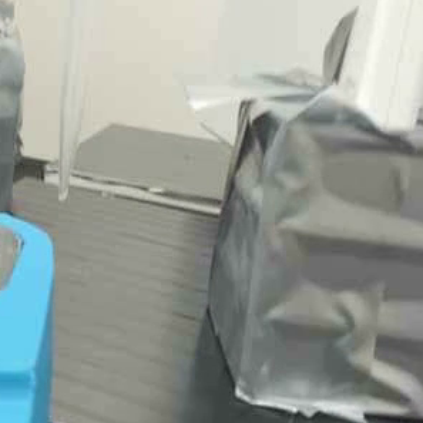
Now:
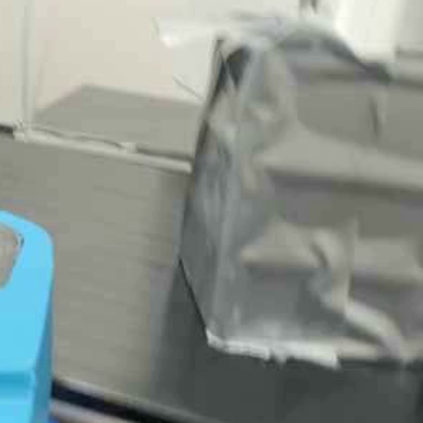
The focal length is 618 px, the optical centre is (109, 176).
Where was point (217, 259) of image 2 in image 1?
[245, 318]
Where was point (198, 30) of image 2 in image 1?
[223, 96]
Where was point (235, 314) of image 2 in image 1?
[263, 371]
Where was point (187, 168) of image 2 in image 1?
[216, 212]
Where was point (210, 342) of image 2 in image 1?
[238, 397]
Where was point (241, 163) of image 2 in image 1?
[267, 225]
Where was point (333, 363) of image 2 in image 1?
[359, 419]
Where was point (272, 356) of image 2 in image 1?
[299, 412]
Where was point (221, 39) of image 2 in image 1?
[246, 101]
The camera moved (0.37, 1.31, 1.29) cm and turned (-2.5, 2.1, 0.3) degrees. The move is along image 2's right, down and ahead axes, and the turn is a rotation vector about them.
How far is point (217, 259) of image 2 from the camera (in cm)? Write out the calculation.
Same point in image 1: (245, 318)
Lens distortion: small
Corrected for the turn = (245, 318) rotated by (2.5, -2.1, -0.3) degrees = (221, 288)
Disparity in y = 288 − 259 = 29 px
Pixels from centre = 288 − 176 = 112 px
Depth = (focal length × move down − pixels from centre × move ahead) ÷ disparity = (618 × 1.31 − 112 × 1.29) ÷ 29 = (809.58 − 144.48) ÷ 29 = 665.1 ÷ 29 = 22.9 cm
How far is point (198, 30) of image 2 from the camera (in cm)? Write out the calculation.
Same point in image 1: (223, 96)
Lens distortion: small
Corrected for the turn = (223, 96) rotated by (2.5, -2.1, -0.3) degrees = (200, 68)
Disparity in y = 68 − 30 = 38 px
Pixels from centre = 68 − 176 = -108 px
Depth = (focal length × move down − pixels from centre × move ahead) ÷ disparity = (618 × 1.31 − (-108) × 1.29) ÷ 38 = (809.58 − (-139.32)) ÷ 38 = 948.9 ÷ 38 = 25.0 cm
